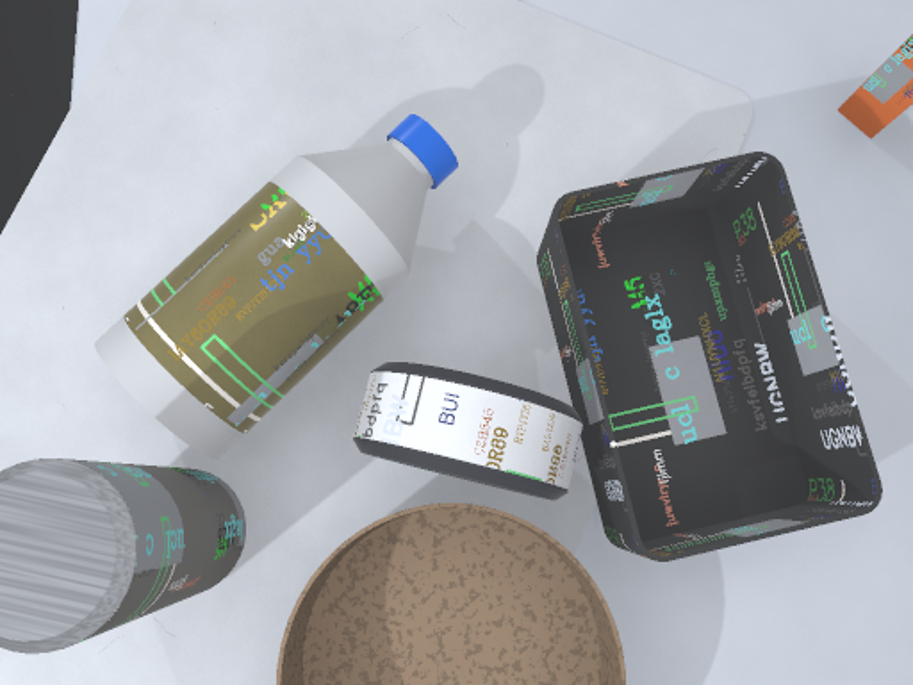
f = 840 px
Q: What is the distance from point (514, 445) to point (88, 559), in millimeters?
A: 136
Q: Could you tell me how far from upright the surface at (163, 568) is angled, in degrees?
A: 0
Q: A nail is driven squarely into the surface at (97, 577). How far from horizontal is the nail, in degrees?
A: 90
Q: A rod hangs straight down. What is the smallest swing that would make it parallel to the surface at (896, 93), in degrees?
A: 0
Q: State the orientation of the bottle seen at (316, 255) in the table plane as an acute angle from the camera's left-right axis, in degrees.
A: 45
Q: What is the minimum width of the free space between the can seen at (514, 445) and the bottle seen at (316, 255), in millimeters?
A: 21
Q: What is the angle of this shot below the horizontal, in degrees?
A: 80
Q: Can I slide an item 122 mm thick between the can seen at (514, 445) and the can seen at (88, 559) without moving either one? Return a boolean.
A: False
